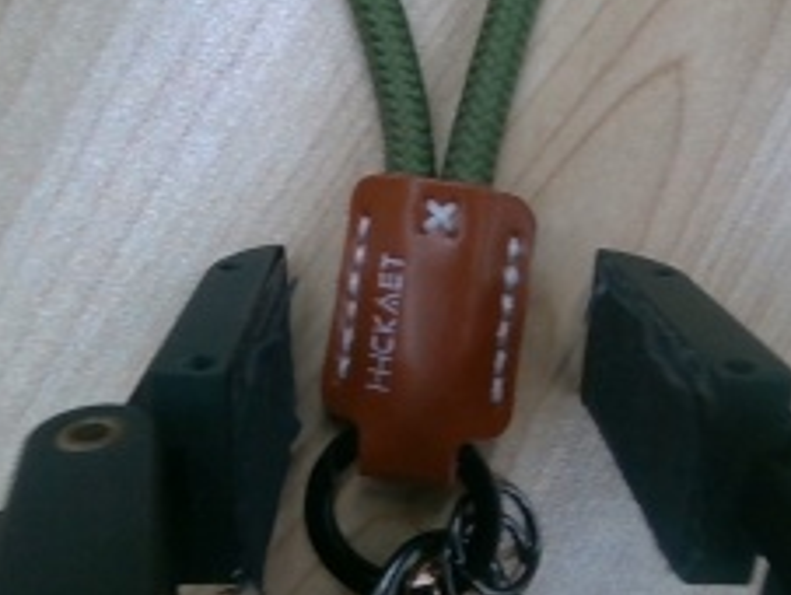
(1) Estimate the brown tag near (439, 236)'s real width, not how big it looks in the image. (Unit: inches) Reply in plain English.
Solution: The brown tag near (439, 236) is roughly 1.0 inches across.
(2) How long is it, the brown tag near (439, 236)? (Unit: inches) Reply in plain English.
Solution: The object referred to as the brown tag near (439, 236) is roughly 1.6 inches long.
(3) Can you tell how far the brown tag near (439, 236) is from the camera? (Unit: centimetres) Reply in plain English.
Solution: From the lens, the brown tag near (439, 236) is about 9.8 centimetres away.
